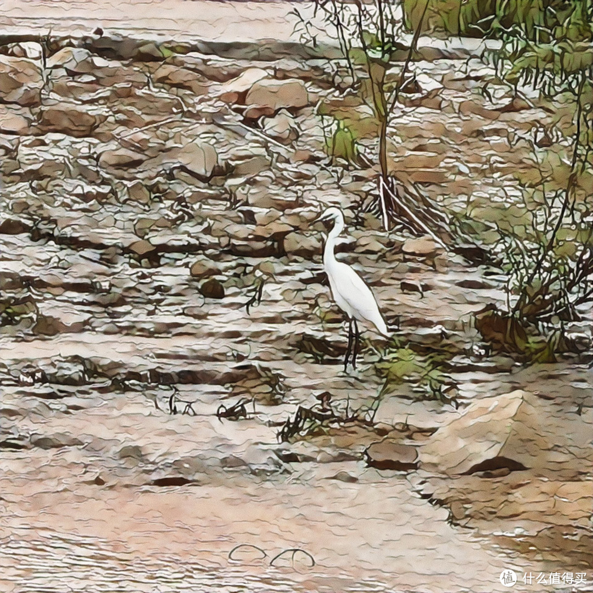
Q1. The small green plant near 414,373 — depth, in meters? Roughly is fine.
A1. approx. 3.72 meters

